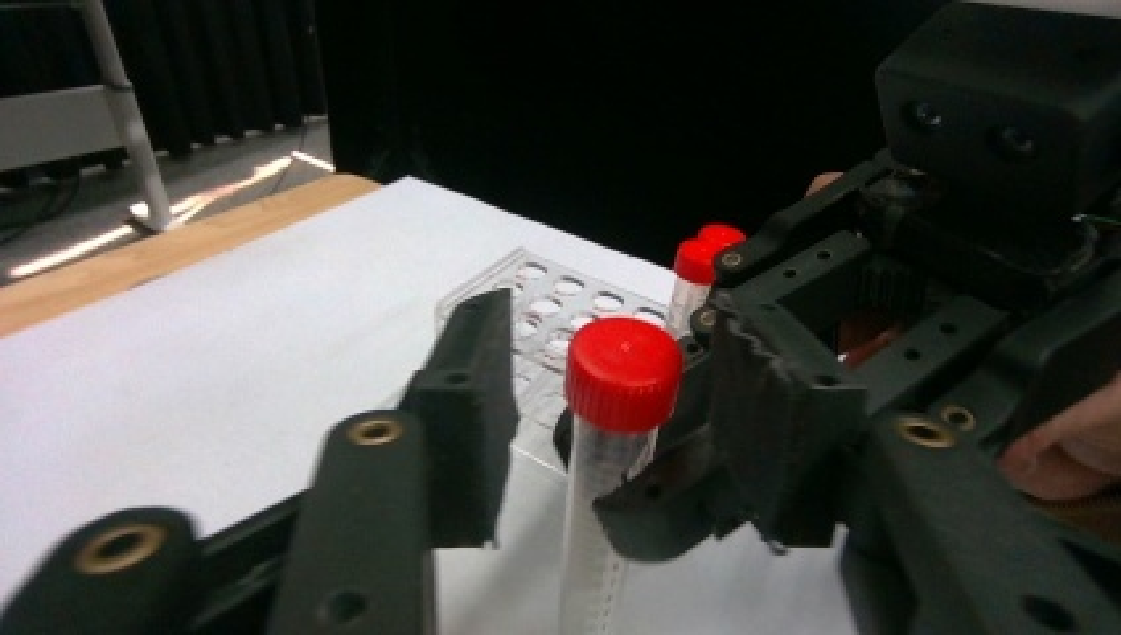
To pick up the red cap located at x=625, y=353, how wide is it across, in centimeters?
Approx. 2.3cm
